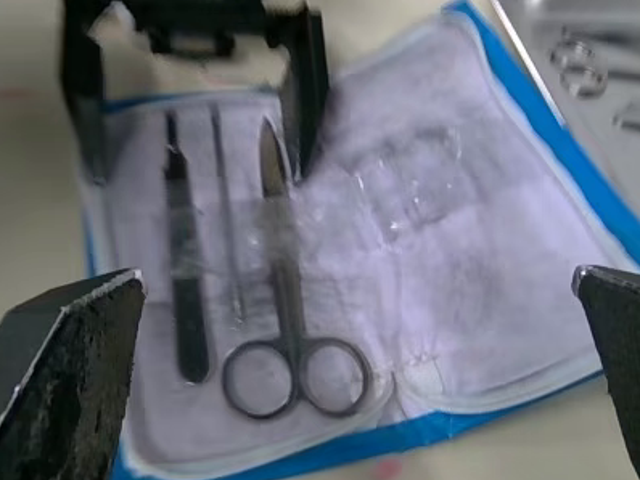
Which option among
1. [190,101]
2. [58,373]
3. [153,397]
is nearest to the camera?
[58,373]

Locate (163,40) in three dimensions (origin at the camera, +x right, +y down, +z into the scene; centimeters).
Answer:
(-7.2, -9.2, 28.8)

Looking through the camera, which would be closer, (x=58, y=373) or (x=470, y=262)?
(x=58, y=373)

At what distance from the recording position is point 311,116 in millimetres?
266

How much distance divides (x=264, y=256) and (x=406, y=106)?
99mm

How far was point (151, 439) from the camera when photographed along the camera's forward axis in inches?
8.04

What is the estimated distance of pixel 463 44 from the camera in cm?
29.7

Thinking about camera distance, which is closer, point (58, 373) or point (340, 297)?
point (58, 373)

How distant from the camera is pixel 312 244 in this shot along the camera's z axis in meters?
0.253

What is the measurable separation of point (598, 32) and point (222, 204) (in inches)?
10.38

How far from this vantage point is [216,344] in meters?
0.223

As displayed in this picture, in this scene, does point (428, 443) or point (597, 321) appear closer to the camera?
point (597, 321)

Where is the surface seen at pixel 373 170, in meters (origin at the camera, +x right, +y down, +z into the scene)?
(0.023, -0.030, 0.272)

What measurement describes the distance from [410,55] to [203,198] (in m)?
0.122

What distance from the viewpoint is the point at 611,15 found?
0.389m

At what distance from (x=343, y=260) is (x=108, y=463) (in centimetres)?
17.5

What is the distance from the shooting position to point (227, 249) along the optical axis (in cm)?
24.6

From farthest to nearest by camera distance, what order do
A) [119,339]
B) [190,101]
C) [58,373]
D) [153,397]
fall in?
1. [190,101]
2. [153,397]
3. [119,339]
4. [58,373]

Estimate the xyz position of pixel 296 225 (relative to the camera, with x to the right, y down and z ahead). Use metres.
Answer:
(-0.010, -0.006, 0.258)

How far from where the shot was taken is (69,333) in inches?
2.77

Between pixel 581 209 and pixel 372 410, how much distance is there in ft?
0.399

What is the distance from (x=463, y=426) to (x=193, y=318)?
10.3 centimetres

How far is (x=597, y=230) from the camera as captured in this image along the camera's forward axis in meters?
0.255
